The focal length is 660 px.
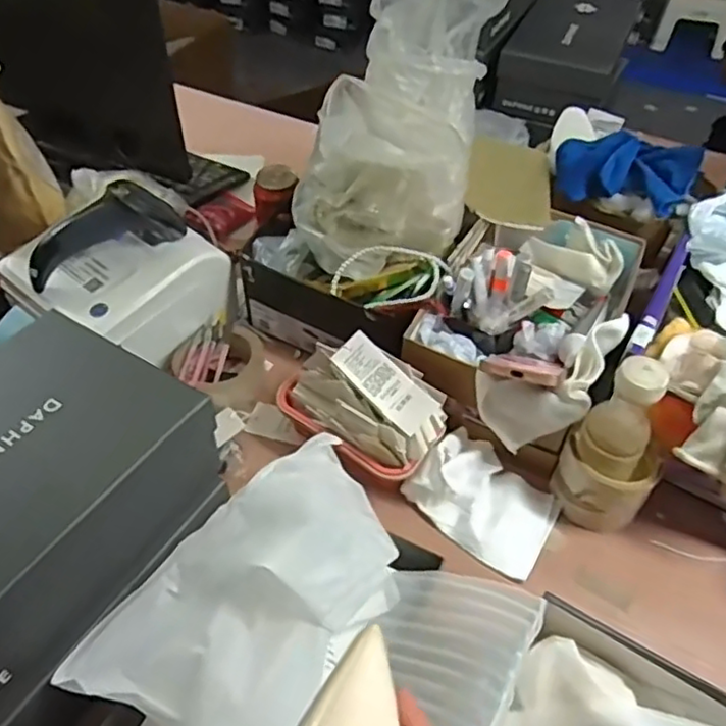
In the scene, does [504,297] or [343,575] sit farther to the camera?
[504,297]

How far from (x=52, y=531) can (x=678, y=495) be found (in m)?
0.560

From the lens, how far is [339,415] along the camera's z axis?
639 mm

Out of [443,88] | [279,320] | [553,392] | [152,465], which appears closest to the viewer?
[152,465]

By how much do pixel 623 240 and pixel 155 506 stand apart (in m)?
0.591

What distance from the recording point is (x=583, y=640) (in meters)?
0.516

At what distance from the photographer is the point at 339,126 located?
702mm

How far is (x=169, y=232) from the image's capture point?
70.7 centimetres

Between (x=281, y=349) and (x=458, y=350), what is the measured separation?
0.234 metres

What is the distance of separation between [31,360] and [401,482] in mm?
352

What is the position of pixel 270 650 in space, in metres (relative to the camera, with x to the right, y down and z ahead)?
(-0.069, 0.214, 0.502)

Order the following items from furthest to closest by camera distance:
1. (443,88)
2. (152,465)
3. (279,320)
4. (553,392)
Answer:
(279,320) > (443,88) > (553,392) > (152,465)

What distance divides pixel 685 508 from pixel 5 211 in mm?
795

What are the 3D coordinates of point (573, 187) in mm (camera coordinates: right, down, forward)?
(265, -222, 815)

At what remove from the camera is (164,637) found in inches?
19.48

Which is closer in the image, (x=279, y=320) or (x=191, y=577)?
(x=191, y=577)

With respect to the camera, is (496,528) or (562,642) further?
(496,528)

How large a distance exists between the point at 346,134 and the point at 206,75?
56.24 inches

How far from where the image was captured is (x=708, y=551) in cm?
62.9

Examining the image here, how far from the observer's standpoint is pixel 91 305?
67.0 cm

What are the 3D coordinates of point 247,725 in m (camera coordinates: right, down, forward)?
(-0.081, 0.255, 0.475)

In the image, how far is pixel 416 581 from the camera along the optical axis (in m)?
0.589

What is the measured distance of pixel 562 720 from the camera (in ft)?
1.623
